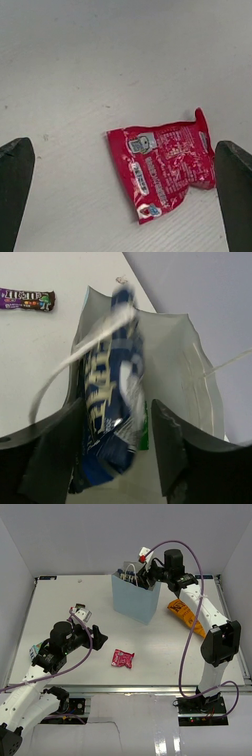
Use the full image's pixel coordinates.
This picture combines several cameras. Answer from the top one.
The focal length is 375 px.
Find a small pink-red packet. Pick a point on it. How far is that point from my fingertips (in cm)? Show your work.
Where the fingertips would meet: at (121, 148), depth: about 14.9 cm
Small pink-red packet: at (161, 169), depth: about 34.8 cm
Forward = object depth - fingertip depth = 34.8 - 14.9 = 19.9 cm
Right of the fingertips: about 2.9 cm
Down from the fingertips: about 4.2 cm
Straight-line distance = sqrt(forward^2 + right^2 + down^2) = sqrt(19.9^2 + 2.9^2 + 4.2^2) = 20.5 cm
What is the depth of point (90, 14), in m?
0.389
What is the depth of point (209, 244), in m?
0.353
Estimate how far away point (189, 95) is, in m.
0.393
